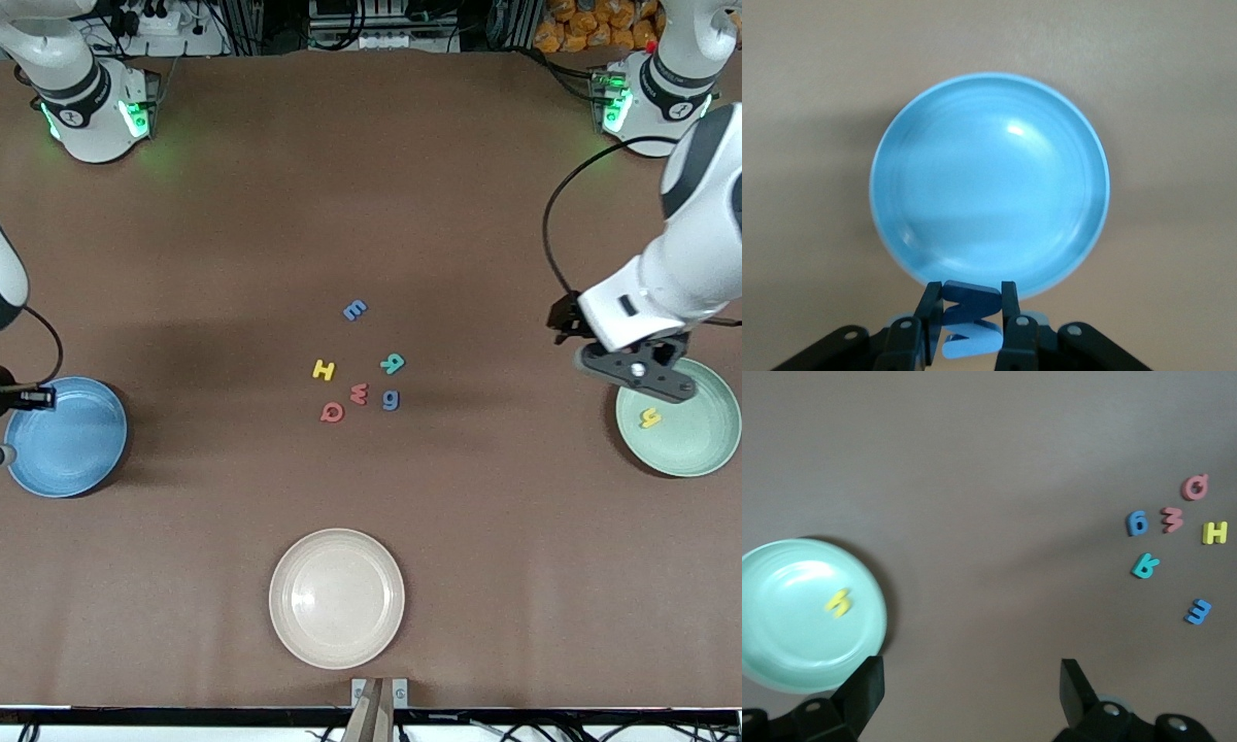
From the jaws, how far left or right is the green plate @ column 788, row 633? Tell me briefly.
259 millimeters to the left, approximately.
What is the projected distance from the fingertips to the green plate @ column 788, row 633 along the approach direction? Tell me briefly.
224 millimeters more.
